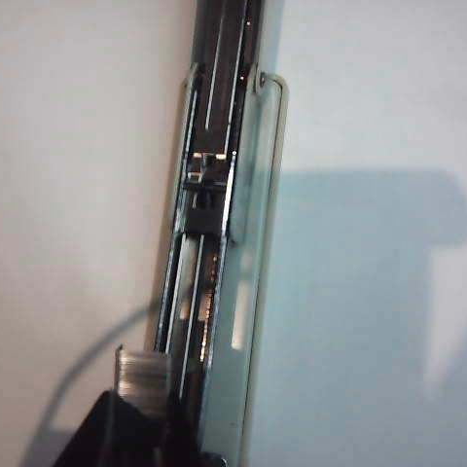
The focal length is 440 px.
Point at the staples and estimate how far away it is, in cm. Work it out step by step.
Pixel: (139, 377)
Endpoints: (113, 381), (169, 386)
Size in the image = √((169 - 113)² + (386 - 381)²) = 56 px
Physical size ≈ 1.2 cm
Depth = focal length × physical size / size in the image = 440 × 1.2 / 56 = 9.4 cm
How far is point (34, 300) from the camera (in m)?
0.16
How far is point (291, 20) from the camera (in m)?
0.15
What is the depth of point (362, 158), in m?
0.14
